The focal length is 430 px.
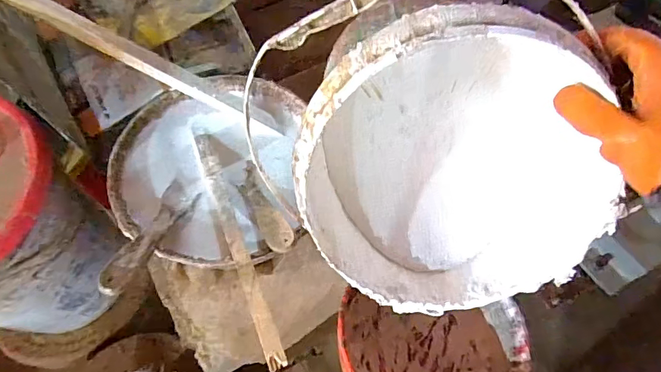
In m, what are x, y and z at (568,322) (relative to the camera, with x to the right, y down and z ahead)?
(0.693, 0.398, 1.258)

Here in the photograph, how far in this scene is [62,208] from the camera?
63.2cm

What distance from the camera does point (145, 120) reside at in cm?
59.1

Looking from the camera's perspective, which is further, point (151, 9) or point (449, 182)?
point (151, 9)

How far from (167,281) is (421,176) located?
13.94 inches

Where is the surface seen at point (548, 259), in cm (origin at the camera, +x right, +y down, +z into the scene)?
(20.3, 6.8, 40.3)

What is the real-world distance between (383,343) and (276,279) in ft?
0.533

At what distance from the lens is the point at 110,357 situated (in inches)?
34.19

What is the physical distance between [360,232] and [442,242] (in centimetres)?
8.5

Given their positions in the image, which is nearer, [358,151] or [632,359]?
[358,151]

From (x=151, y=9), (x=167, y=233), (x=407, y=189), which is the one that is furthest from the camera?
(x=151, y=9)

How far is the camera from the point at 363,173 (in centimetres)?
47.6

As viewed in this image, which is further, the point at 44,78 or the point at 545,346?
the point at 545,346

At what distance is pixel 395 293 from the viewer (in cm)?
41.4

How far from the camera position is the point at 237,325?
1.705 feet

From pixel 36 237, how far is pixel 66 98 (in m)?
0.206

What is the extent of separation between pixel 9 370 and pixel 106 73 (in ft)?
3.317

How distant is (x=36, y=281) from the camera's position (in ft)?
2.108

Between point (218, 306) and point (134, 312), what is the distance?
52.7cm

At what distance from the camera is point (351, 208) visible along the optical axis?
0.461 m

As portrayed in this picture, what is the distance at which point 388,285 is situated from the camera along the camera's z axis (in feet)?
1.361

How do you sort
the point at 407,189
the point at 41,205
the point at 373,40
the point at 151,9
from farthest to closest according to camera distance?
the point at 151,9
the point at 41,205
the point at 407,189
the point at 373,40

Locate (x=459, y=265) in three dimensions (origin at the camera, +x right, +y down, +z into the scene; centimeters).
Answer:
(13.4, 8.2, 44.8)
